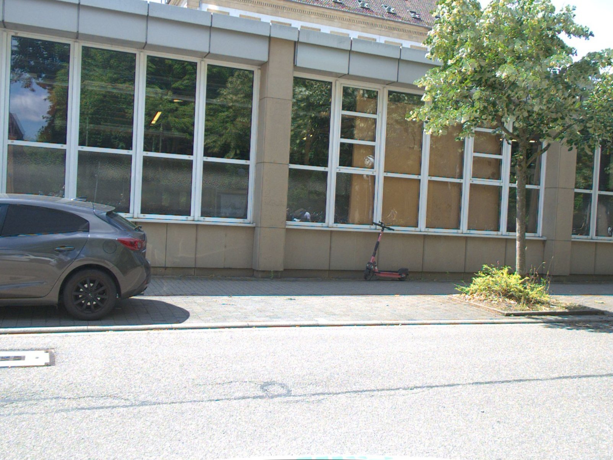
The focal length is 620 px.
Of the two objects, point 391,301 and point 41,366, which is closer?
point 41,366

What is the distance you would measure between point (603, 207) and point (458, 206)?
4649 millimetres

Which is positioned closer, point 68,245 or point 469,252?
point 68,245

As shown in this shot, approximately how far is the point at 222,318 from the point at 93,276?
72.7 inches

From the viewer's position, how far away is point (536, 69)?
9.16m

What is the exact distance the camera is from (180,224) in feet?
39.6

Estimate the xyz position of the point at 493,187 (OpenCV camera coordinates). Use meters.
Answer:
(4.63, -1.01, 15.27)

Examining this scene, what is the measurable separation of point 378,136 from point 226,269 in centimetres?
444

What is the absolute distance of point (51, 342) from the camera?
6.89 metres

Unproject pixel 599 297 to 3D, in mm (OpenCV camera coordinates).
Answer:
(6196, 1361, 13015)

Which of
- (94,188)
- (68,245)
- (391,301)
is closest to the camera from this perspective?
(68,245)

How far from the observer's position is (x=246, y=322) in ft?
27.4

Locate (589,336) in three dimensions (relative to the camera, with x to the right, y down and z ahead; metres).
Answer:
(4.08, 1.47, 8.91)

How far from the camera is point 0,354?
6299 millimetres

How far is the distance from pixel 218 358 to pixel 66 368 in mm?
1487

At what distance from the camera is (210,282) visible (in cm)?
1179

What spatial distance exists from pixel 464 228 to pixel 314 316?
6.88 metres

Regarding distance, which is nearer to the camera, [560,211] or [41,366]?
[41,366]

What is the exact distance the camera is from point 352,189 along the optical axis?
1377 cm

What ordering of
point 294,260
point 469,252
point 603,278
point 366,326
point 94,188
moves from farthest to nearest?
point 603,278 > point 469,252 > point 294,260 > point 94,188 > point 366,326

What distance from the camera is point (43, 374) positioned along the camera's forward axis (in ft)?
18.1

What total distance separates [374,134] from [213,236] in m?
4.30

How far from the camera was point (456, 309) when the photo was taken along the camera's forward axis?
1054 centimetres
